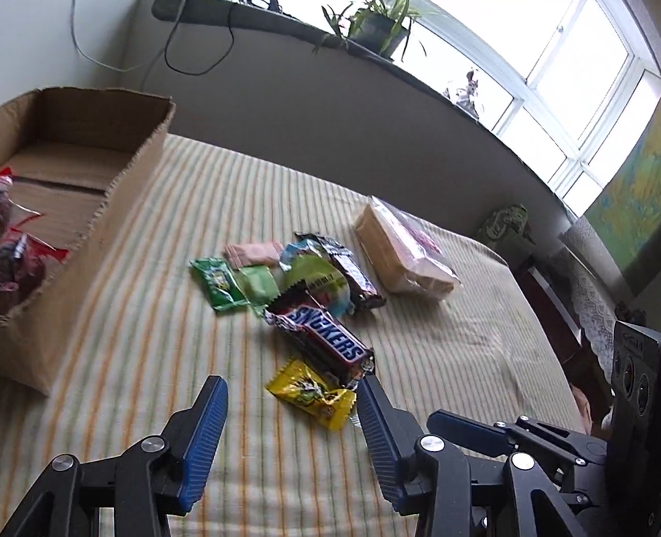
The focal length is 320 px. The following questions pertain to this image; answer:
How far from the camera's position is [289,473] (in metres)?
0.134

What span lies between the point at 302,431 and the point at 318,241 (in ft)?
0.510

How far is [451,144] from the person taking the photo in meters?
0.780

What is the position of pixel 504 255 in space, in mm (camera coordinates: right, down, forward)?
(566, -54, 930)

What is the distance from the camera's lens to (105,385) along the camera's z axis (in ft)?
0.386

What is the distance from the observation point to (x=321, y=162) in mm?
769

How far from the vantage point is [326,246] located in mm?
262

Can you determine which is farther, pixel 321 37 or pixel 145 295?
pixel 321 37

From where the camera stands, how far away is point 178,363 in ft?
0.485

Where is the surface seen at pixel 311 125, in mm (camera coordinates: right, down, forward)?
(-37, -338, 701)

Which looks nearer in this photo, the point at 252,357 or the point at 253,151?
the point at 252,357

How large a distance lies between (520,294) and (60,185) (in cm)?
62.6

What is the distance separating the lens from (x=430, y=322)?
29.1cm

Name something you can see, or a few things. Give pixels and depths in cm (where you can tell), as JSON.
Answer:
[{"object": "potted plant", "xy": [382, 24]}, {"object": "striped tablecloth", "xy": [133, 319], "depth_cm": 15.1}, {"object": "yellow candy packet", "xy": [312, 394], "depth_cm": 16.6}, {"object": "cardboard box", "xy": [102, 247]}, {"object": "bagged sandwich", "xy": [407, 252], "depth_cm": 28.6}]

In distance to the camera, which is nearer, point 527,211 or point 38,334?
point 38,334

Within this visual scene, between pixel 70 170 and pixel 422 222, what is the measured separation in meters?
0.434

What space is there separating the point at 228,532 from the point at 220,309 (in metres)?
0.128

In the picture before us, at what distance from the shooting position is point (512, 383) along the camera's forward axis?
0.283 meters
